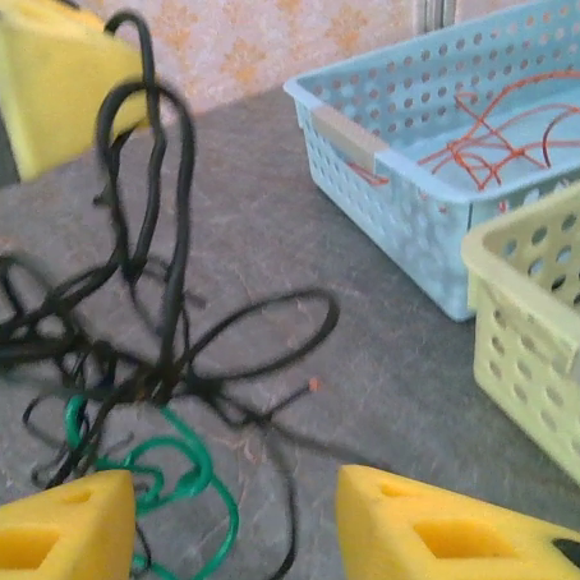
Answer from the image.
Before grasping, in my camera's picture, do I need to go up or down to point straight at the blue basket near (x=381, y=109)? Up
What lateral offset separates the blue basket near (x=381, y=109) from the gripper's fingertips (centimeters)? 11.5 cm right
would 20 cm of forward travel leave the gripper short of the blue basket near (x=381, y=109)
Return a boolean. True
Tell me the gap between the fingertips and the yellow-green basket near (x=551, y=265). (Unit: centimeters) Approximately 18.9 cm
